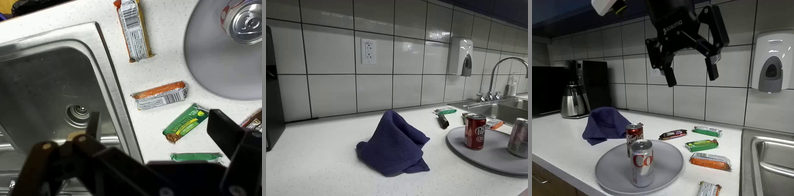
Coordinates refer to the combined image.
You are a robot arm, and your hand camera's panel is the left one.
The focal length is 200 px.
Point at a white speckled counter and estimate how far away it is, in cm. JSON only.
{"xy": [167, 68], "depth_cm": 41.0}
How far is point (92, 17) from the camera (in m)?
0.38
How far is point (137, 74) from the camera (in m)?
0.43
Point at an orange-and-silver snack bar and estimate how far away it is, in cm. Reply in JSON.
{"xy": [162, 96], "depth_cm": 42.4}
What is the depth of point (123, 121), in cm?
50.7
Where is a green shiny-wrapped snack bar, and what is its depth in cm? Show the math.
Location: (186, 121)
Endpoints: (167, 139), (204, 107)
Size in pixels = sqrt((204 - 167)^2 + (139 - 107)^2) = 49 px
True size ≈ 12.2 cm
Distance = focal length * true size / size in pixels = 200 * 12.2 / 49 = 49.8 cm
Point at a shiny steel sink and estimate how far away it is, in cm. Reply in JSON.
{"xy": [110, 81], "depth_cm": 45.0}
